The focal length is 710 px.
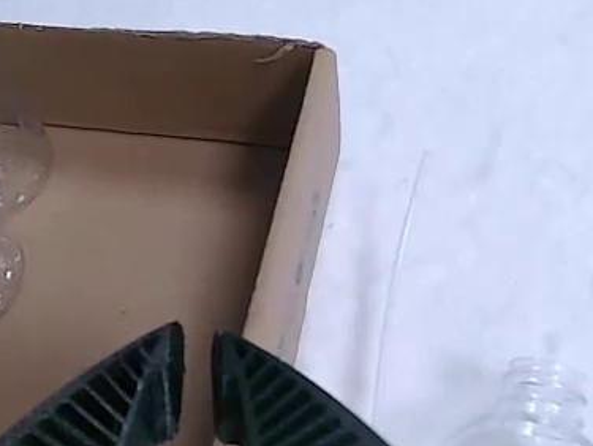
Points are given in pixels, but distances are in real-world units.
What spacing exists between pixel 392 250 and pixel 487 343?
0.05 meters

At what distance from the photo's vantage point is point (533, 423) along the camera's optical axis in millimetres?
255

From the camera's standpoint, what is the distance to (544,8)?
1.166 feet

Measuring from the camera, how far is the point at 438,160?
31.4cm

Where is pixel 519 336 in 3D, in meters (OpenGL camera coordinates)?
(0.082, -0.042, -0.272)

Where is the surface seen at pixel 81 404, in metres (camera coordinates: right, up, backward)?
(-0.034, -0.029, -0.111)

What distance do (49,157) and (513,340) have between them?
0.20 metres

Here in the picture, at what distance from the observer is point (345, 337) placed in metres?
0.27

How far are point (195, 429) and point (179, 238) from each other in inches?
2.89

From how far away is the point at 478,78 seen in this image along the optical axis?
336mm

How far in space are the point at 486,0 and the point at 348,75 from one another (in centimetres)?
7.8

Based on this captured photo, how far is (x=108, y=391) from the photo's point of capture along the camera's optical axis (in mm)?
116

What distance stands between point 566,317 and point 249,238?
4.78 inches

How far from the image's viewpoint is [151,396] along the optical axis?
0.12 metres

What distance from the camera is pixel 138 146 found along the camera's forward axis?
0.30m

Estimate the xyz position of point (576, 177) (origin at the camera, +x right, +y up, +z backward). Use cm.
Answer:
(11.4, 1.8, -30.6)

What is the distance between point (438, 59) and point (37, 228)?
0.647 ft

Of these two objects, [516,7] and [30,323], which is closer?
[30,323]

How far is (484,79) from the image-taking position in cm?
33.5
